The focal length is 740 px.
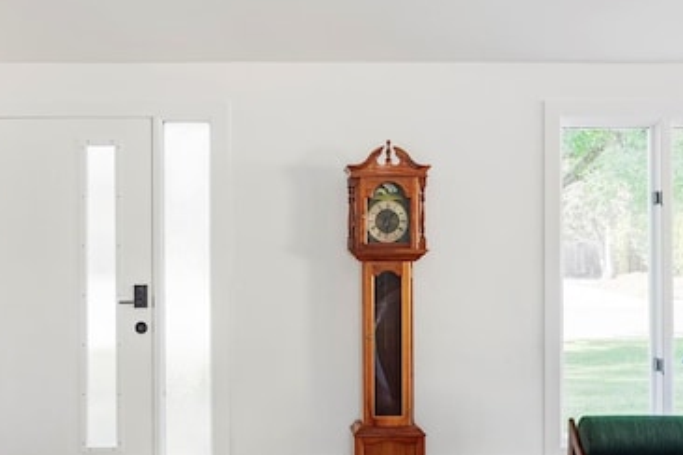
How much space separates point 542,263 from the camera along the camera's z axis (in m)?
3.70

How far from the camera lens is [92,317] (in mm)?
3616

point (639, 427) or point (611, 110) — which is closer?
point (639, 427)

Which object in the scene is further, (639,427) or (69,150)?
(69,150)

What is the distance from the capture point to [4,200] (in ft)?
11.8

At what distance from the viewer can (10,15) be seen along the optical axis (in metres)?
3.35

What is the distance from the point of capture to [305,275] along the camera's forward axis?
12.0 ft

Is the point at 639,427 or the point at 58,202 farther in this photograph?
the point at 58,202

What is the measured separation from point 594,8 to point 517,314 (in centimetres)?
146

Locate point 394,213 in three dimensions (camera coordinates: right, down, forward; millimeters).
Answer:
(247, -62, 3456)

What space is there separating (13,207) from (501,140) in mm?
2417

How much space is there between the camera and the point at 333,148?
369 cm

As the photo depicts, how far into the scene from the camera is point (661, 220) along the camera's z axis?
3.74 meters

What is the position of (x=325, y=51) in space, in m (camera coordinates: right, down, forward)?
(-0.08, -0.85, 3.63)

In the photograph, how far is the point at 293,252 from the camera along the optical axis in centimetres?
365

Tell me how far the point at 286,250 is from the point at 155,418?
1044mm

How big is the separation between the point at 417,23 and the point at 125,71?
1436 mm

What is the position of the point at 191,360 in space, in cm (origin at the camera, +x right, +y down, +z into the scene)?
(-76, 67, 370)

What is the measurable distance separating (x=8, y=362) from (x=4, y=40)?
1.54 metres

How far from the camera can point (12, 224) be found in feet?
11.8

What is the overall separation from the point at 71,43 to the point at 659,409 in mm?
3411
